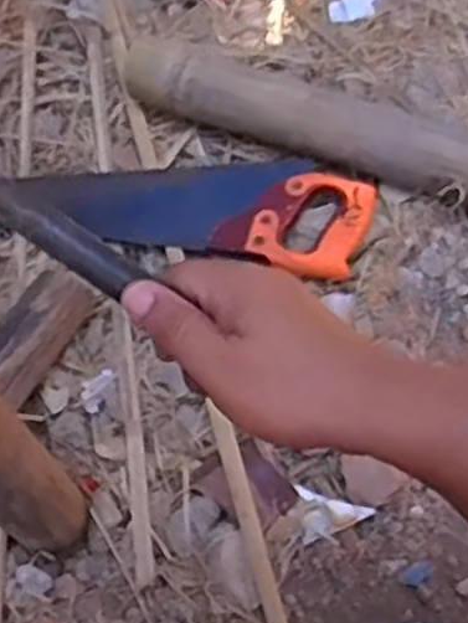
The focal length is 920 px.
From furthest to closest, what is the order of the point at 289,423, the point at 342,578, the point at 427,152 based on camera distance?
the point at 427,152
the point at 342,578
the point at 289,423

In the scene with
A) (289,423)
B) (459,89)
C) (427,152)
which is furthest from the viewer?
(459,89)

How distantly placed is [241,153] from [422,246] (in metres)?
0.227

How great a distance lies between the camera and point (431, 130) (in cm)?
100.2

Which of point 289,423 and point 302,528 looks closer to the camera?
point 289,423

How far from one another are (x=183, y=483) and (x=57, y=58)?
535mm

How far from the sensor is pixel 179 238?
0.970m

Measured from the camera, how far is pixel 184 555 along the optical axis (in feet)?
2.767

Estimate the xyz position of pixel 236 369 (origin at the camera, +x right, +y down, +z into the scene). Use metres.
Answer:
(0.001, 0.025, 0.401)

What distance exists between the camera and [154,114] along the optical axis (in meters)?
1.061

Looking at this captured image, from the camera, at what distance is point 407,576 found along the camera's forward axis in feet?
2.725

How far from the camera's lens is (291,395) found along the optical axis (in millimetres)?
396

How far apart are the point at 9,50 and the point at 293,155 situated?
0.371 meters

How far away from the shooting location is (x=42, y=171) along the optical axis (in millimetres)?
1052

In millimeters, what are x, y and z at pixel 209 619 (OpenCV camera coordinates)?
(-22, 277, 814)

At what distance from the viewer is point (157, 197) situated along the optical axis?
3.281ft

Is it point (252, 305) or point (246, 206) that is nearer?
point (252, 305)

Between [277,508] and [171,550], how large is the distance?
0.106 m

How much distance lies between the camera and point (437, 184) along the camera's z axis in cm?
95.8

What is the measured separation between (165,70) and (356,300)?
31.7cm

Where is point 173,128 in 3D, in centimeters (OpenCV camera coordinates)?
(-6.8, -20.4, 105.7)

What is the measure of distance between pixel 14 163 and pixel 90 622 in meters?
0.515

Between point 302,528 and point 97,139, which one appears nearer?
point 302,528
